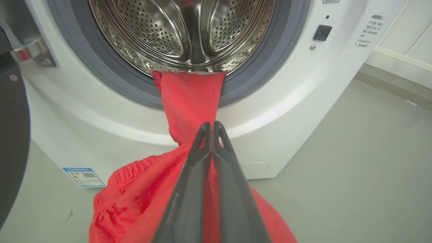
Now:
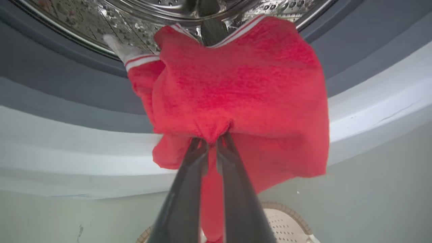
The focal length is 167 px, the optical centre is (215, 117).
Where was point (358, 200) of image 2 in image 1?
[305, 196]
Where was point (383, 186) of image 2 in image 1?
[325, 186]
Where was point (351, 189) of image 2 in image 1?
[299, 187]
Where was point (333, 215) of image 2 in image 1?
[285, 206]
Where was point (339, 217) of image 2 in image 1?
[289, 209]
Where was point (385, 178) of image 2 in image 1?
[326, 180]
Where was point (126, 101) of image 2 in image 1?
[139, 86]
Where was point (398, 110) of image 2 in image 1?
[284, 100]
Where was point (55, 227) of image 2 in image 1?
[42, 214]
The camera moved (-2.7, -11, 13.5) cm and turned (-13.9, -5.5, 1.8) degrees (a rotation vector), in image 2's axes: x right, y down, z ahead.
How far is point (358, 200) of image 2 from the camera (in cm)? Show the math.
Match in image 1: (305, 196)
Lens distortion: too large to triangulate
Estimated depth ≈ 44.5 cm
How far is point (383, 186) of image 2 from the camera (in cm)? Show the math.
Match in image 1: (325, 186)
Lens distortion: too large to triangulate
Estimated depth ≈ 46.4 cm
